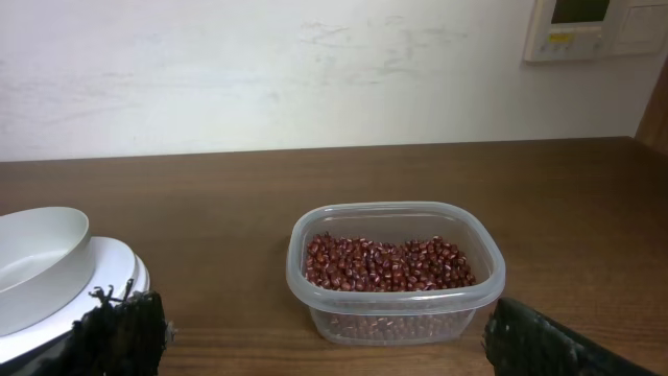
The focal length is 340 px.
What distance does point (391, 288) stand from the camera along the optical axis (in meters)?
0.255

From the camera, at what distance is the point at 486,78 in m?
0.574

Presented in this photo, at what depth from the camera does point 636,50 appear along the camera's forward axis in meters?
0.547

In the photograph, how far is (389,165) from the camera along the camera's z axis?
0.560m

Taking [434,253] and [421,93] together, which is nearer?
[434,253]

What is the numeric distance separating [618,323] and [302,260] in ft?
0.888

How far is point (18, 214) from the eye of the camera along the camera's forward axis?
306 millimetres

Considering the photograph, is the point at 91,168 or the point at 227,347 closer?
the point at 227,347

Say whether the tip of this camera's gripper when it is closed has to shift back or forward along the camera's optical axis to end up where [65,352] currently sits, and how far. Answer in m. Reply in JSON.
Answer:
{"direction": "back", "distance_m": 0.034}

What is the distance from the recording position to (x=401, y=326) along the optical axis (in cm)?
24.7

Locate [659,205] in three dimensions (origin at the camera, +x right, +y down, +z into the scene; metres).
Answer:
(0.421, 0.023, 0.431)

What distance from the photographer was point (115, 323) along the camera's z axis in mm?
74

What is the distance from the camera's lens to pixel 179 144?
62.6cm

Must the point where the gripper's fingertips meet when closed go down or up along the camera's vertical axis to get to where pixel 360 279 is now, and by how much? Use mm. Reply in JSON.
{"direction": "down", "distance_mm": 36}

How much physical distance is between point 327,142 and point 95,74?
407 mm

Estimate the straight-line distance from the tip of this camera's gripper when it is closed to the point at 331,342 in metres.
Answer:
0.205

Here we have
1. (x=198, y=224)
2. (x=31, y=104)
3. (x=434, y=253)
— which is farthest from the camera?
(x=31, y=104)

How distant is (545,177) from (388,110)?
0.268 meters

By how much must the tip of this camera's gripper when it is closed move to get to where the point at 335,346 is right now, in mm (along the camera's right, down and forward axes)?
(4, 95, 180)

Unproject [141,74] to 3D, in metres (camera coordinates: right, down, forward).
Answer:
(-0.317, -0.188, 0.562)

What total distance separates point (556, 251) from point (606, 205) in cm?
14.3

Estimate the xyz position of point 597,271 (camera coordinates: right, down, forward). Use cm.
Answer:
(26.6, 8.4, 33.4)

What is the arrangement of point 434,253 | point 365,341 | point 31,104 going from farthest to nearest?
point 31,104 > point 434,253 > point 365,341

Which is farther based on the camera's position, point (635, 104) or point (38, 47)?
point (635, 104)

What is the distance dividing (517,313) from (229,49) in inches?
22.37

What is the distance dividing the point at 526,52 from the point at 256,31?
440 millimetres

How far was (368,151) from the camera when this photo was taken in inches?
24.02
